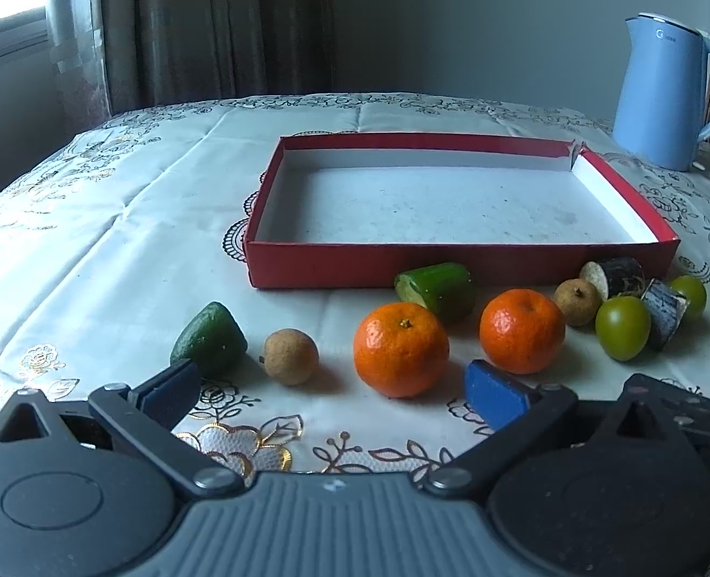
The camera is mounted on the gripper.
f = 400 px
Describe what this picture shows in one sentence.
A gripper faces two orange citrus fruits, small round brown and green fruits, and cut pieces of green and dark produce, laid out in front of a shallow red box with a white inside, with a blue jug or kettle behind.
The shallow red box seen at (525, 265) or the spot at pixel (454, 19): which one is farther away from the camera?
That would be the spot at pixel (454, 19).
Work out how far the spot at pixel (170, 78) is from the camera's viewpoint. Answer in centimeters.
Estimated at 70.4 cm.
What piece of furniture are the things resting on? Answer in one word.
Table
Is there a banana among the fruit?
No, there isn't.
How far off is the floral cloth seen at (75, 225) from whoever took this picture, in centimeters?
Somewhere near 30.1 cm.
